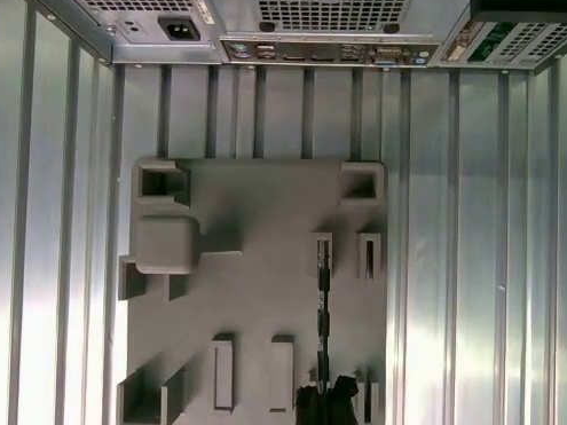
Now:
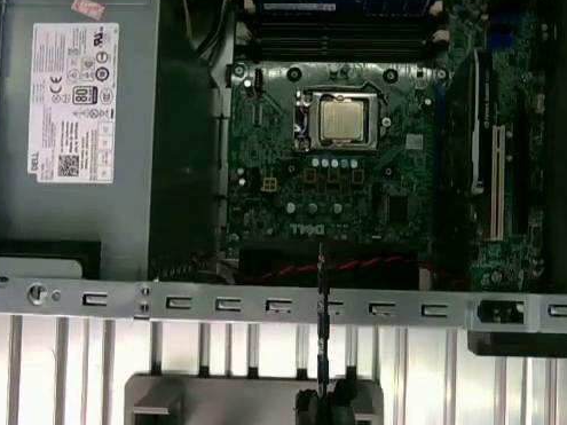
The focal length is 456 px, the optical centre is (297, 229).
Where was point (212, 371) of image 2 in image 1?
[218, 150]
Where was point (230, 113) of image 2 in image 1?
out of view
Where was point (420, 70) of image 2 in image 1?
out of view
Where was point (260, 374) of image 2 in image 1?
[266, 152]
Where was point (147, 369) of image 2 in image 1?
[153, 152]
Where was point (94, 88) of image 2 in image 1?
out of view
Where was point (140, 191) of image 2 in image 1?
out of view
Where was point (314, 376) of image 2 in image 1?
[319, 153]
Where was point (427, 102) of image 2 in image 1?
out of view
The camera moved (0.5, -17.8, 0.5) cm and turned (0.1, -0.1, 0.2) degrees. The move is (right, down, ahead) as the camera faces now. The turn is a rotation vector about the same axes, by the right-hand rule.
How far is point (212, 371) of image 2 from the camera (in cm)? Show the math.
In image 1: (218, 150)
Lens distortion: small
Without the rotation = (218, 150) rotated by (-0.1, 0.1, -0.2) degrees = (219, 151)
Shift in y = 151 − 371 = -220 px
Pixels from centre = 151 − 229 = -78 px
Depth = (focal length × move down − pixels from centre × move ahead) / shift = (456 × (-17.8) − (-78) × 0.5) / (-220) = (-8116.8 − (-39)) / (-220) = -8077.8 / (-220) = 36.7 cm
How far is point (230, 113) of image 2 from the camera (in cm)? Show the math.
In image 1: out of view, so can't triangulate
Depth ≈ 35.8 cm
